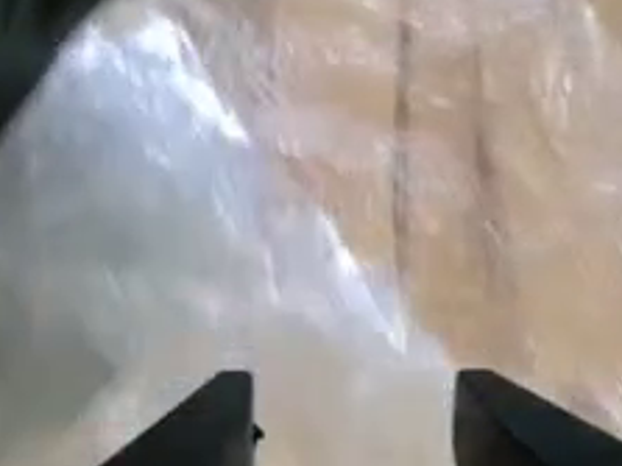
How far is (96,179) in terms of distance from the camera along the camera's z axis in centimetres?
29.4

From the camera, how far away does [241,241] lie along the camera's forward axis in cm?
29.9

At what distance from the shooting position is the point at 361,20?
0.378 m

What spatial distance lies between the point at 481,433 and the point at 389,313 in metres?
0.203

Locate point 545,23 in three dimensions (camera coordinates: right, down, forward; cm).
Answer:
(10.4, -9.3, 41.1)

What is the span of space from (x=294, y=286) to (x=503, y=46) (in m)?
0.164

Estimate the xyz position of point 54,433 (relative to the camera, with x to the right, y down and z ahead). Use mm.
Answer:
(-72, 56, 248)

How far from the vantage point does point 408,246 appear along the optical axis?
32.1 cm

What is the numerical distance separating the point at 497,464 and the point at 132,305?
19.7cm

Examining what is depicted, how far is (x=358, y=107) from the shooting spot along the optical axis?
0.352 meters

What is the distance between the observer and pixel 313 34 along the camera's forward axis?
1.203ft

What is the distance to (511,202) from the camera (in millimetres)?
346

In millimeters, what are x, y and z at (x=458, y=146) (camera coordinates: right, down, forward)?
(57, -33, 355)

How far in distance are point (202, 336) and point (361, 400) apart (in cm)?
5.3

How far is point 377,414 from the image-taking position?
0.281 metres

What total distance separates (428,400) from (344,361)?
2.9 centimetres

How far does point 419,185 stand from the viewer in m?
0.337
